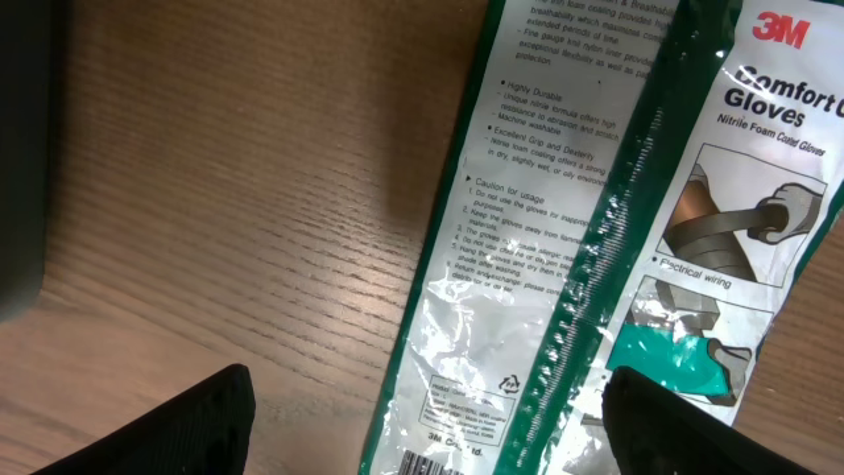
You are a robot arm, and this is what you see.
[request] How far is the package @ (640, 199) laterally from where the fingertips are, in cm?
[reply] 7.3 cm right
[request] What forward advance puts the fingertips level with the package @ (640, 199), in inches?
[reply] approx. 2.5 in
